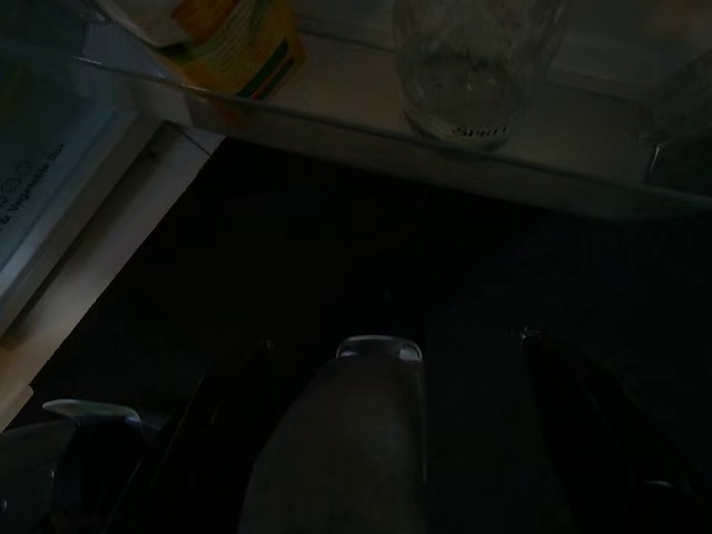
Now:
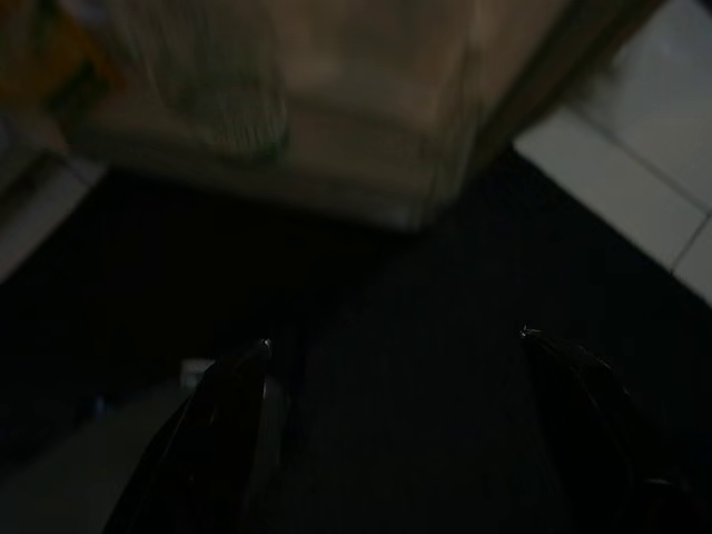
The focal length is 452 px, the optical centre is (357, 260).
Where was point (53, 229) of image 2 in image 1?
[177, 199]
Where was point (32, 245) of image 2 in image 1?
[158, 215]
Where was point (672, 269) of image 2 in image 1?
out of view
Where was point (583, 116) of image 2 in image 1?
out of view
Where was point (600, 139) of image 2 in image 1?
out of view
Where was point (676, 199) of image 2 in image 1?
out of view
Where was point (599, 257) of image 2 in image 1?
out of view
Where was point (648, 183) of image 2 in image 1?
out of view
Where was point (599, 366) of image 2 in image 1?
on the gripper
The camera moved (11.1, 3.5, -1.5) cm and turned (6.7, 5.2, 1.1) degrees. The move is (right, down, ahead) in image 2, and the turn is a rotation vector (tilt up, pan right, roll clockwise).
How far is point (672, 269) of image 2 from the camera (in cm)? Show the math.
Same point in image 1: out of view, so can't triangulate
Estimated depth ≈ 63.7 cm
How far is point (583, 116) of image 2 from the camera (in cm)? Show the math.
Same point in image 1: out of view, so can't triangulate
Estimated depth ≈ 67.3 cm
